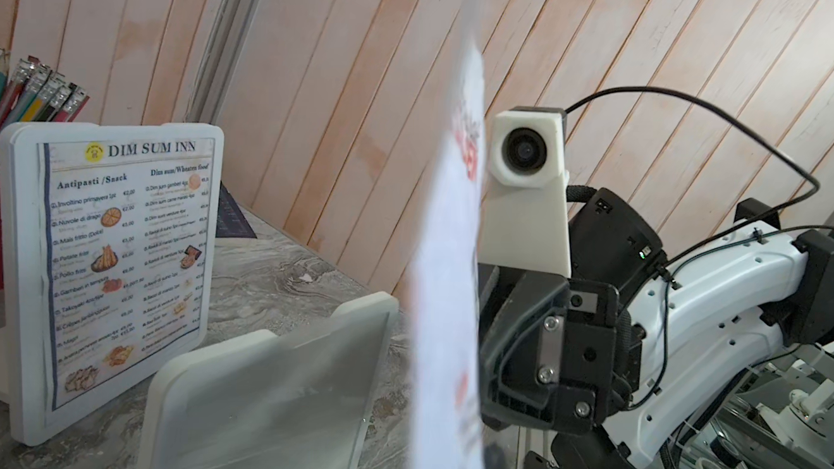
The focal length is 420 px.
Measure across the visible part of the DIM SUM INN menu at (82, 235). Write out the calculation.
True size ≈ 22.0 cm
Opposite edges: (62, 431), (94, 125)
Size in the image = √((94 - 62)² + (431 - 125)²) = 308 px
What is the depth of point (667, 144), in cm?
68.8
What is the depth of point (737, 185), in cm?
68.3
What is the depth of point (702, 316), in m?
0.36
